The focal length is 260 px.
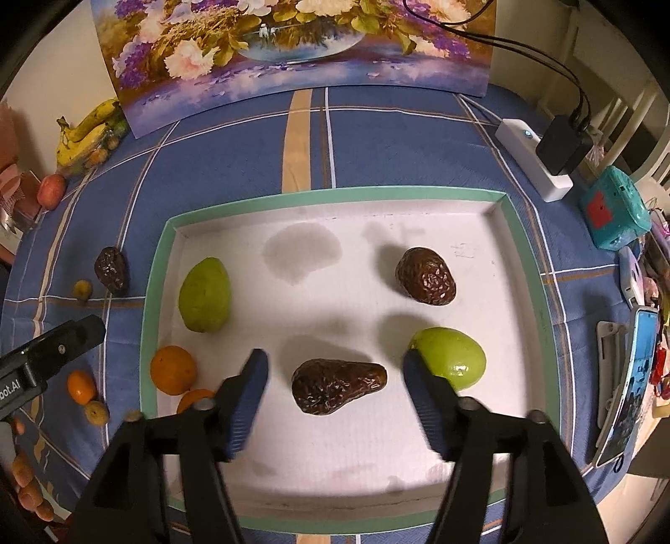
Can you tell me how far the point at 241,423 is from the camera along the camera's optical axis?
7.6cm

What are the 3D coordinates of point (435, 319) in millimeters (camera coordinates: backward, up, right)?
(-172, -23, 73)

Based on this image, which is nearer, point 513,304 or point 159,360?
point 159,360

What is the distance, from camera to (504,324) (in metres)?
0.167

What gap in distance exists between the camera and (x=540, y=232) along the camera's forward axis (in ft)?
0.620

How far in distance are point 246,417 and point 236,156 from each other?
25.4cm

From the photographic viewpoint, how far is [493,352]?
0.161 m

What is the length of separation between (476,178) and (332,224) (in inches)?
6.18

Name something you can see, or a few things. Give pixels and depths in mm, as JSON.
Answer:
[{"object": "white tray", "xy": [519, 268], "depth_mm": 170}]

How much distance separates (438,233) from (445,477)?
19.0cm

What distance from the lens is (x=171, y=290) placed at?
18.5 centimetres

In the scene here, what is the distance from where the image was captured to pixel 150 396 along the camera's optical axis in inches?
5.58

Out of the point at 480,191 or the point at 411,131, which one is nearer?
the point at 480,191

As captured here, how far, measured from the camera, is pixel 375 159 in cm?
22.1

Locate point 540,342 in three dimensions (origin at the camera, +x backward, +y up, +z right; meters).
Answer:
(-0.145, -0.042, 0.157)

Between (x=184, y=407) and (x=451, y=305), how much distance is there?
0.197 metres

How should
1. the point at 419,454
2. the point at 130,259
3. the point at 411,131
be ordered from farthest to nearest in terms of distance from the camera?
the point at 411,131 → the point at 130,259 → the point at 419,454

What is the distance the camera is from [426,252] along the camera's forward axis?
0.160 m
